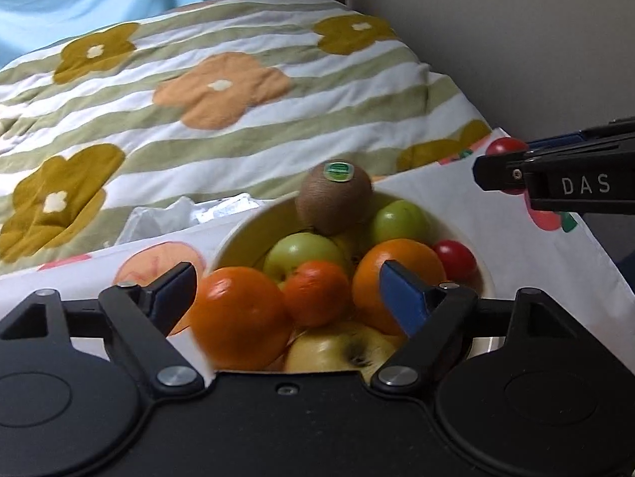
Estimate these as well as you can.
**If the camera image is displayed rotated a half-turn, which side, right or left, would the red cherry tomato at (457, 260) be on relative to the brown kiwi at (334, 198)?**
Left.

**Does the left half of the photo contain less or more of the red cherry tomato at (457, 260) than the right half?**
Less.

